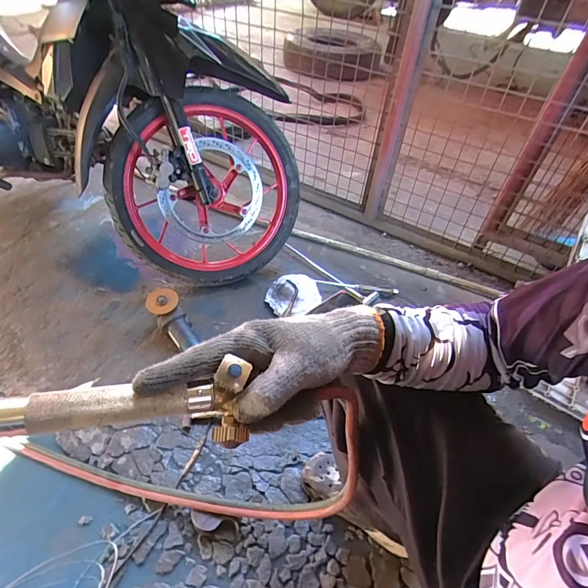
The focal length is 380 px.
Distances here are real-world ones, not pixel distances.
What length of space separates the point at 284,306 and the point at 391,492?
0.713 m

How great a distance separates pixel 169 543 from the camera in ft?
2.315

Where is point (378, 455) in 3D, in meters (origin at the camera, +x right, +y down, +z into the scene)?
(0.101, 0.193, 0.452)

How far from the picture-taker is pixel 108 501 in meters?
0.751

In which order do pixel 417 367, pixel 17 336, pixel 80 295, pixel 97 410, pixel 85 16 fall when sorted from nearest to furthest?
pixel 97 410 → pixel 417 367 → pixel 85 16 → pixel 17 336 → pixel 80 295

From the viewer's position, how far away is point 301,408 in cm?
31.0

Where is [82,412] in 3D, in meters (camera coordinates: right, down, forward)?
(-0.145, 0.081, 0.259)

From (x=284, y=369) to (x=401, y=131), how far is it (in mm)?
1265

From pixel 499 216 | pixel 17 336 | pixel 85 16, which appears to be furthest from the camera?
pixel 499 216

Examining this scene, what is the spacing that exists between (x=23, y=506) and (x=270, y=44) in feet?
5.028

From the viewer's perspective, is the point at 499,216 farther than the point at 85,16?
Yes

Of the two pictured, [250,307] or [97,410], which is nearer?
[97,410]

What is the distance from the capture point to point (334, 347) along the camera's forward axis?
306 mm

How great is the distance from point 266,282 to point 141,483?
0.663 metres

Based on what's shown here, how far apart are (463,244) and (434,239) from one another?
0.338ft

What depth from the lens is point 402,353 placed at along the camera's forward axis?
0.370m

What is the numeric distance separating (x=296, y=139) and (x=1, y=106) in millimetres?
957

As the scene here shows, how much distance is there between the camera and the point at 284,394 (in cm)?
27.8

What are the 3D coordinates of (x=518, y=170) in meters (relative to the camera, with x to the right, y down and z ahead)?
(0.694, -0.382, 1.170)

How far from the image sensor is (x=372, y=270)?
129.6 cm

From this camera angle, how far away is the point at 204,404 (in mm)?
292

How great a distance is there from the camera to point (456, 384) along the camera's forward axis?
16.22 inches
